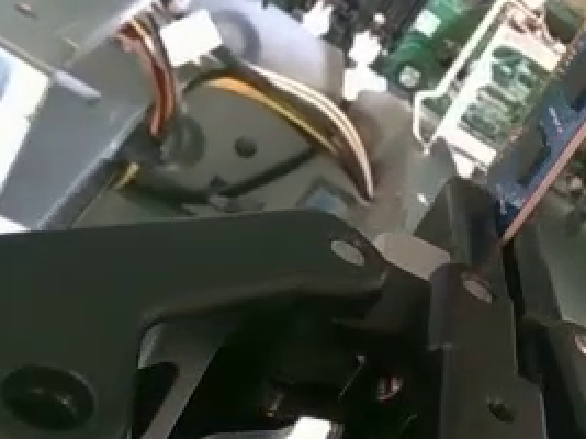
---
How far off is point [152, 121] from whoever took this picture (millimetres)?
337 millimeters from the camera.
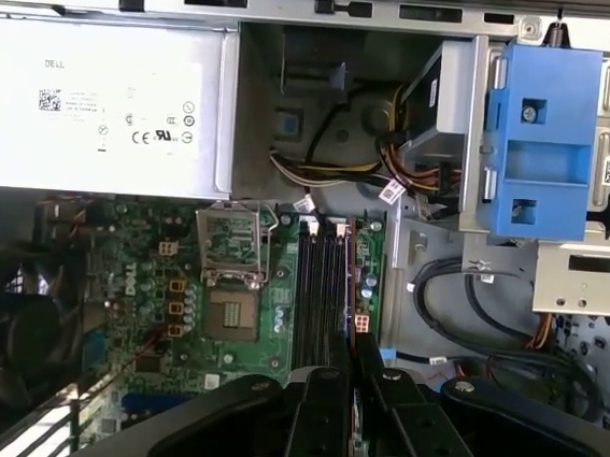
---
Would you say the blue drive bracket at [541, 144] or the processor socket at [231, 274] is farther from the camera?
That's the processor socket.
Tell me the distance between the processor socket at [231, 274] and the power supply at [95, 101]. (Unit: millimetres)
They're about 173 millimeters apart.
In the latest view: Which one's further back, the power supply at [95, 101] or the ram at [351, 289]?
The more distant is the ram.
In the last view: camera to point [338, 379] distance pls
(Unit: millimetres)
Close to 117 millimeters.
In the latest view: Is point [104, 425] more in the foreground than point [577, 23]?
no
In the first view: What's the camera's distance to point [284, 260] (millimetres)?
About 102 millimeters.
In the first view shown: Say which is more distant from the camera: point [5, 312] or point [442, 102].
I'd go with point [442, 102].
